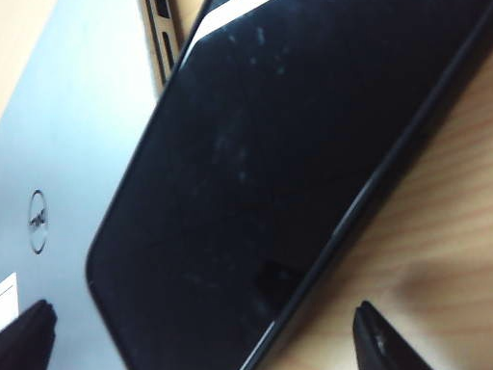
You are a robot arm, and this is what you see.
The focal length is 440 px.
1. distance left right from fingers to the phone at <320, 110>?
right: 2.6 cm
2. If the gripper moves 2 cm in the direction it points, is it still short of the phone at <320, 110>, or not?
yes
